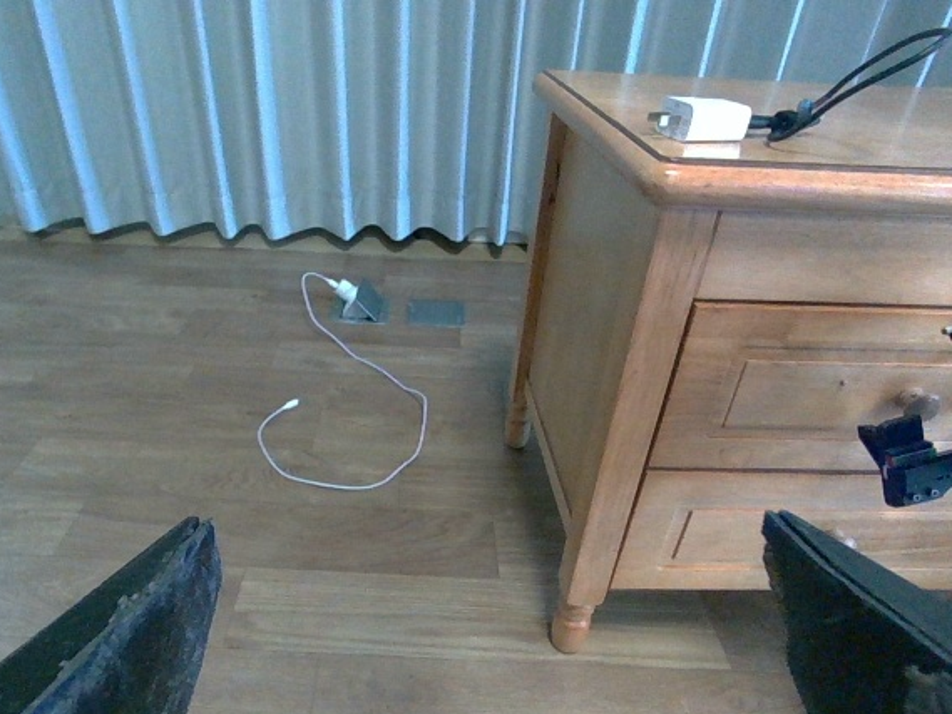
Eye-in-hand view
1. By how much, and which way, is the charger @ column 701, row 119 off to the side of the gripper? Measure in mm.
180 millimetres right
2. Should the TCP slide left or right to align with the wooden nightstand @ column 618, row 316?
right
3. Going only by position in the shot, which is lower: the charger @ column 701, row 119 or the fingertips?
the fingertips
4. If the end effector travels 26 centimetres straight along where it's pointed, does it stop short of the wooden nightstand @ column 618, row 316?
yes
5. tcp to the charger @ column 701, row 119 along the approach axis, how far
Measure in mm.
397 millimetres
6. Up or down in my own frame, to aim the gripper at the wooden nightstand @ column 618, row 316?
down
